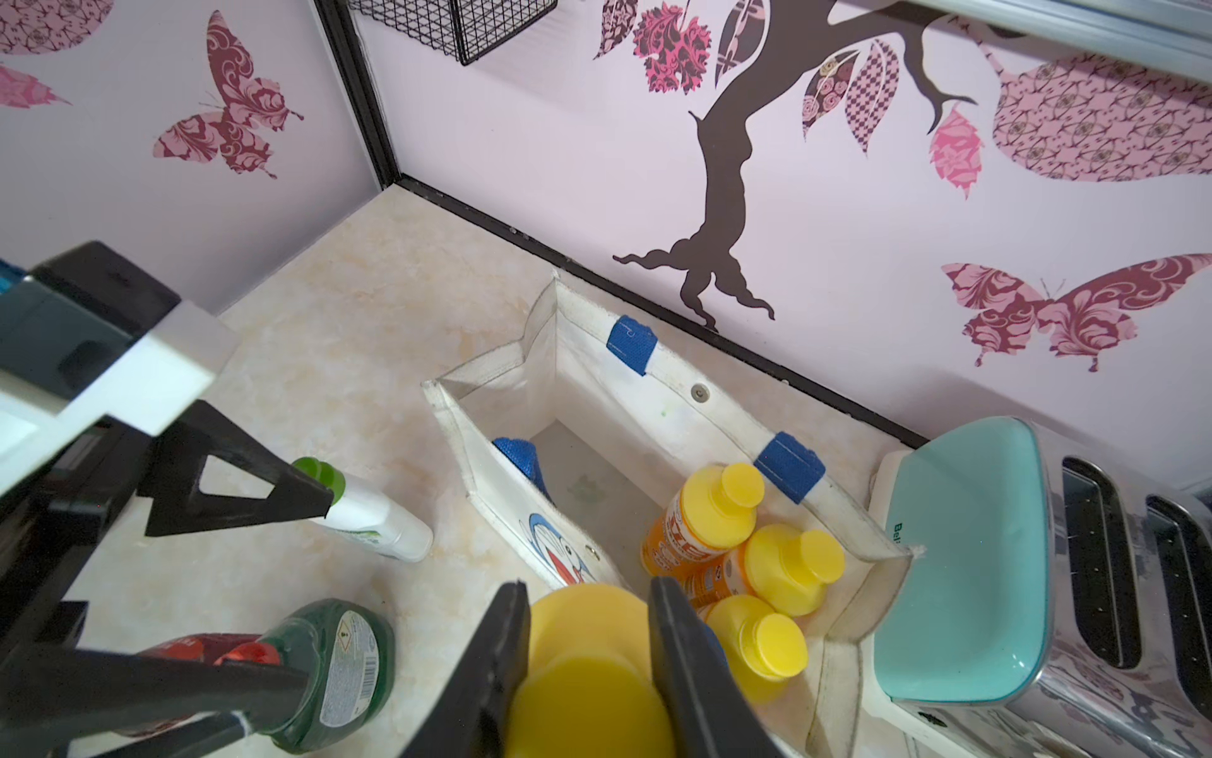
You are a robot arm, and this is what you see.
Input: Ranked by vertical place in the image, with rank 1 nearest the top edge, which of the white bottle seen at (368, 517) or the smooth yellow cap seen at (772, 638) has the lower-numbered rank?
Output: The white bottle.
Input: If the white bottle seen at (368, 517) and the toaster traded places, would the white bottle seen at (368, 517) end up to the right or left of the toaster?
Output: Right.
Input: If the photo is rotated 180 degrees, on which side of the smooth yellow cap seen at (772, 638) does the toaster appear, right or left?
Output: Left.
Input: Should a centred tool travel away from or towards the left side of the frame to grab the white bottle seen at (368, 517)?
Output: Towards.
